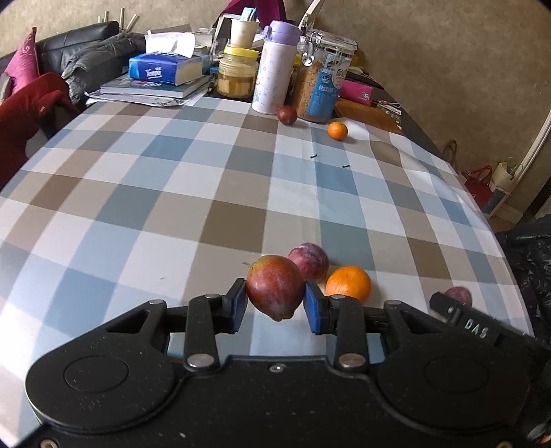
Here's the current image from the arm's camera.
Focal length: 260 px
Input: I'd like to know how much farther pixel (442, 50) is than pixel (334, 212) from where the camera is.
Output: The difference in camera distance, pixel (442, 50) minus pixel (334, 212), is 0.792 m.
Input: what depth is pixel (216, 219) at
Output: From the lens, pixel (216, 219) is about 0.269 m away.
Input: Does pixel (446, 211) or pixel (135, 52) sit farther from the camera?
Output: Of pixel (446, 211) and pixel (135, 52), the one sitting further away is pixel (135, 52).
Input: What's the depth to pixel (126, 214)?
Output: From where the picture was taken, pixel (126, 214) is about 0.246 m away.
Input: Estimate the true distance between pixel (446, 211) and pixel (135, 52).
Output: Taking depth into account, pixel (446, 211) and pixel (135, 52) are 1.088 m apart.
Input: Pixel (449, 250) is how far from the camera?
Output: Pixel (449, 250) sits 0.319 m from the camera.
